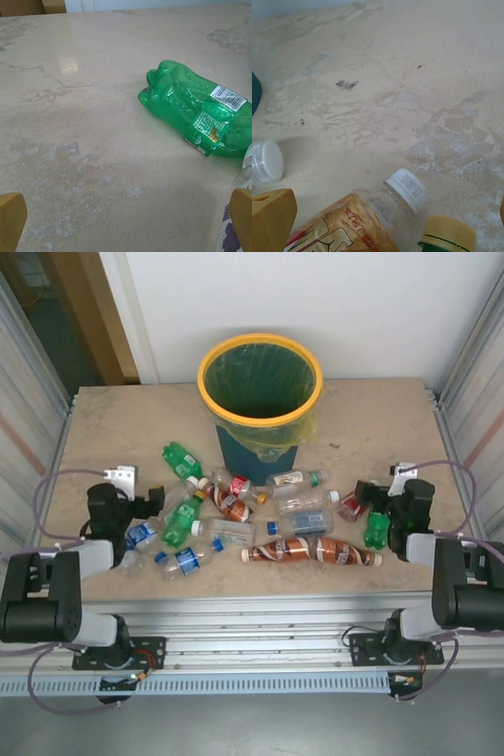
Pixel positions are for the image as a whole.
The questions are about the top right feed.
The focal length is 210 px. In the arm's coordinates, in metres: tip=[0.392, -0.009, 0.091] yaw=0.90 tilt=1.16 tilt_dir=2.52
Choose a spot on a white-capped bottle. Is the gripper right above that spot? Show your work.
White-capped bottle: at (406, 191)
Spot straight below the gripper: (407, 224)
Offset right in the image ≈ 0.001 m
Offset up in the image ≈ 0.017 m
Image right, in the arm's axes = (cos(yaw), sin(yaw)) = (cos(0.90), sin(0.90)) = (0.622, 0.783)
Image up, in the arm's axes = (-sin(yaw), cos(yaw)) = (-0.783, 0.622)
Move = offset right × image right + offset up × image up = 0.001 × (0.622, 0.783) + 0.017 × (-0.783, 0.622) = (-0.013, 0.011) m
New position = tip + move = (0.392, -0.009) + (-0.013, 0.011) = (0.379, 0.002) m
Distance to move = √((-0.013)² + 0.011²) = 0.017 m
Lined up (within 0.02 m)? 0.017 < 0.02, so yes
